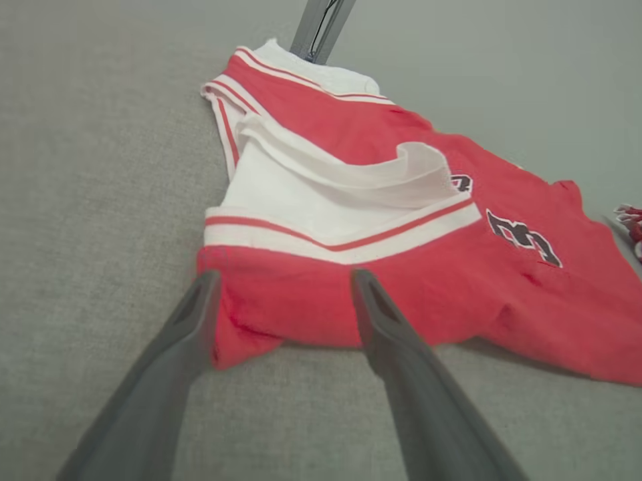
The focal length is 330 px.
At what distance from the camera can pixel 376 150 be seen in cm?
24.2

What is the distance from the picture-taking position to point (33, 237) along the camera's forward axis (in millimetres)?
112

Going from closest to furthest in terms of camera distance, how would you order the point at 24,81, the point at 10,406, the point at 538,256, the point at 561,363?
the point at 10,406 → the point at 24,81 → the point at 561,363 → the point at 538,256

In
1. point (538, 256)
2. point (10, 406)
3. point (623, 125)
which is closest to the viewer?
point (10, 406)

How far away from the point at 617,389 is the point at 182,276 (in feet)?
0.92

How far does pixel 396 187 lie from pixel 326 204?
0.124 feet

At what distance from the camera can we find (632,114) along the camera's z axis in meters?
0.72

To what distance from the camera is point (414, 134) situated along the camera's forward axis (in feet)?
0.98

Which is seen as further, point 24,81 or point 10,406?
point 24,81

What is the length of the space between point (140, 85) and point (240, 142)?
73 millimetres

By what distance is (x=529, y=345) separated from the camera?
0.579 feet

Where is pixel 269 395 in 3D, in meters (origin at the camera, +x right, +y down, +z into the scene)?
(-0.019, 0.059, 0.121)

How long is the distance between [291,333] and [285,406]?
1.09 inches

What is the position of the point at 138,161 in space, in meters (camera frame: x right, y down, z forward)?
(-0.088, -0.039, 0.152)

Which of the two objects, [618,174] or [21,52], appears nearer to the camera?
[21,52]

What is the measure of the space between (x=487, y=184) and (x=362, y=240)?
0.640 ft

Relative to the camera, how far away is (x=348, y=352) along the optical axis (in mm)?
144

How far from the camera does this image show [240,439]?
0.11 metres

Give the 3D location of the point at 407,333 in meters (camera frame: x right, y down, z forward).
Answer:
(0.021, 0.023, 0.081)

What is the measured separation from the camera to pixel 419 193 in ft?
0.59

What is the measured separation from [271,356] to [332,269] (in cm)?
4.3

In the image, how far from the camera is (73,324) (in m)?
0.10
